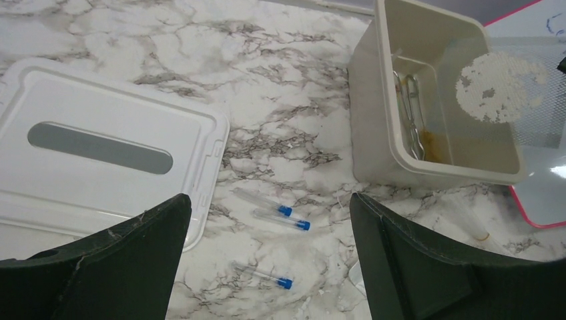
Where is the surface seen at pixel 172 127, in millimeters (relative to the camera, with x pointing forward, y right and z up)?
(406, -159, 51)

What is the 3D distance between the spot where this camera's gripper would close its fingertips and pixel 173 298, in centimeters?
27.9

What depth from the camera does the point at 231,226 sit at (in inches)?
15.67

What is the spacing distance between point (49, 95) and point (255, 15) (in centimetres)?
35.6

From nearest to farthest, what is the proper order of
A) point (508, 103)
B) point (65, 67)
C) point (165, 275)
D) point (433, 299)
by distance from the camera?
point (433, 299)
point (165, 275)
point (508, 103)
point (65, 67)

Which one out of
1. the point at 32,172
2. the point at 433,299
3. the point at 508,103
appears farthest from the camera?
the point at 32,172

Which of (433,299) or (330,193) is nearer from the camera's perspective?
(433,299)

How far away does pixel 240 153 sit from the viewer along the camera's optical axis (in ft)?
1.435

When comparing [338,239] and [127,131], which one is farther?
[338,239]

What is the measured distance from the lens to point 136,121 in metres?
0.394

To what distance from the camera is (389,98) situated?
366 mm

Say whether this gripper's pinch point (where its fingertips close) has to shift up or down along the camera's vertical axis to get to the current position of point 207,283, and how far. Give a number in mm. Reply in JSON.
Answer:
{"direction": "down", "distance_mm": 134}

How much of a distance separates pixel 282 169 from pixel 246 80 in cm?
16.4

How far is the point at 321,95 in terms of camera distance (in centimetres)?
51.8

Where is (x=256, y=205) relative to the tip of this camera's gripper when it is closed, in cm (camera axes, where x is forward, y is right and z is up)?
(26.7, -3.5, -4.2)

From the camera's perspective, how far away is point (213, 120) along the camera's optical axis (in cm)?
43.0

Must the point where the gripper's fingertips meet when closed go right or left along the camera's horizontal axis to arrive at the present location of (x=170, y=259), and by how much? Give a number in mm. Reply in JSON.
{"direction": "left", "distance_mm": 41}

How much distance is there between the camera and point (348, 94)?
1.751ft

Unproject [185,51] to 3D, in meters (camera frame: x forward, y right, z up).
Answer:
(0.468, -0.164, 0.182)

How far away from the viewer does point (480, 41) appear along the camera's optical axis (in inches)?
18.97

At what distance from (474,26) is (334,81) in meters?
0.247

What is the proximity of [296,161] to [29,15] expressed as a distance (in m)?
0.443

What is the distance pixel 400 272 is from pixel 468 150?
0.474 meters

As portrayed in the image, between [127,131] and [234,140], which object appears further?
[234,140]

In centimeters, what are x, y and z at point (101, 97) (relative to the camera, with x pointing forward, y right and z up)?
(39.3, -25.3, 9.1)

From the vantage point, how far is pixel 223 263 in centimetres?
37.9

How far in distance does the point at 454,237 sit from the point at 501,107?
0.888 ft
